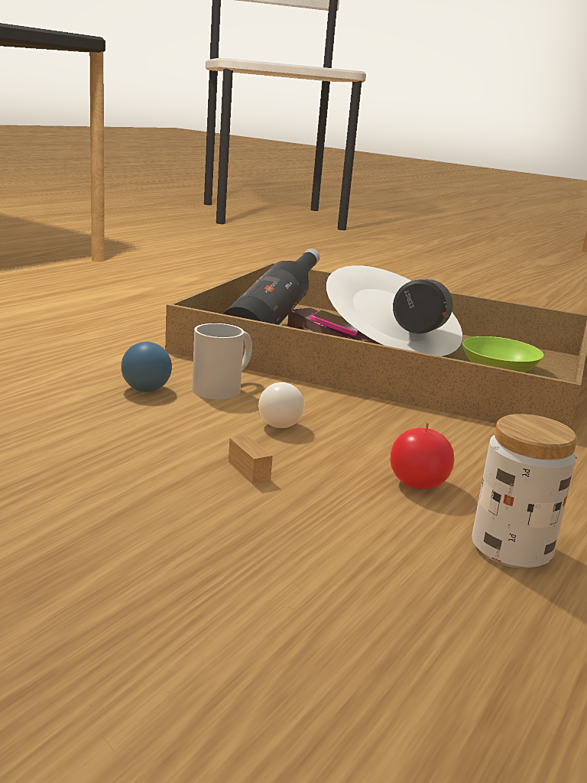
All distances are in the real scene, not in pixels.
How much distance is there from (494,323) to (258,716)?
1014 mm

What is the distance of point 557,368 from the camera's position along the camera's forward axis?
4.203 ft

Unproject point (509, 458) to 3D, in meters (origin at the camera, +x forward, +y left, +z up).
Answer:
(0.686, -0.189, -0.059)

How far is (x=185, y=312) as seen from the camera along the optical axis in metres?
1.172

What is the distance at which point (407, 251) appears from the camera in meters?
2.177

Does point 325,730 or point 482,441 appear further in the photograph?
point 482,441

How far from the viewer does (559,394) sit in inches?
39.43

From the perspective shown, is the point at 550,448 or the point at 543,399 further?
the point at 543,399

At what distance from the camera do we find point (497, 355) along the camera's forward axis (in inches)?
50.57

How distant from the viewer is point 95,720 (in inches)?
19.99

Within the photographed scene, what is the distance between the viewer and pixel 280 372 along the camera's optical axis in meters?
1.143

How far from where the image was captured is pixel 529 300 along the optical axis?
1.738m

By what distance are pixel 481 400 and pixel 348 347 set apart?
0.642ft

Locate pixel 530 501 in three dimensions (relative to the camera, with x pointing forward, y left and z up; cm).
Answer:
(68.7, -20.8, -9.6)

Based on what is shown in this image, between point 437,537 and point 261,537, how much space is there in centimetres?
17.1

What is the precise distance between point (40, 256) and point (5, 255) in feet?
0.237

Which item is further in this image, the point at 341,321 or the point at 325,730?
the point at 341,321
